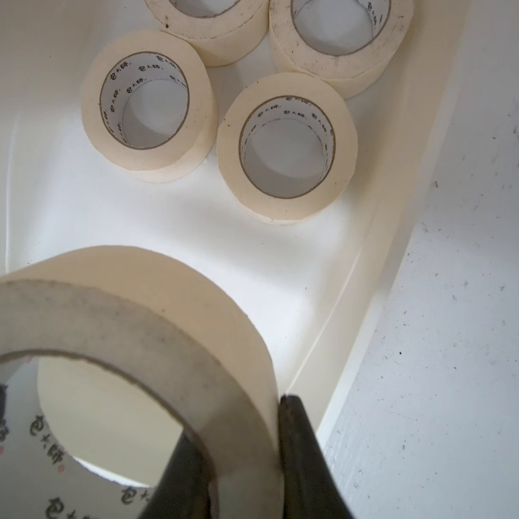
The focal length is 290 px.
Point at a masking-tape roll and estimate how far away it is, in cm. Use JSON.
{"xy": [293, 96], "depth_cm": 24.6}
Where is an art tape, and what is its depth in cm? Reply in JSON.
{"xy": [223, 35], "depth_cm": 24.9}
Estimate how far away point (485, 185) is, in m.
0.269
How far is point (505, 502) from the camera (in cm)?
26.5
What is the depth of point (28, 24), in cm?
25.8
